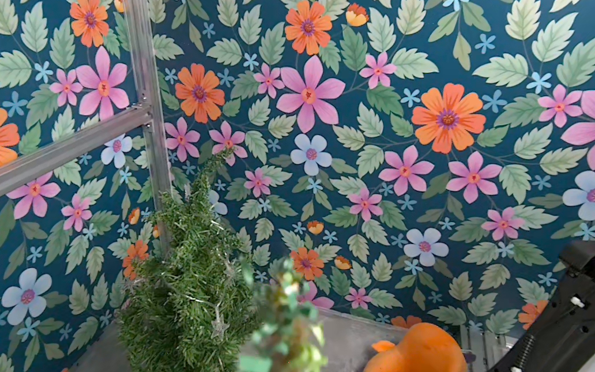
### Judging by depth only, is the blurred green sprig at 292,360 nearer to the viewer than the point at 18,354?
Yes

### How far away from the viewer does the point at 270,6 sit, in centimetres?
Around 70.0 cm

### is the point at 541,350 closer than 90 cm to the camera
Yes

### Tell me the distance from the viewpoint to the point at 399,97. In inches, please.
Around 27.6 in

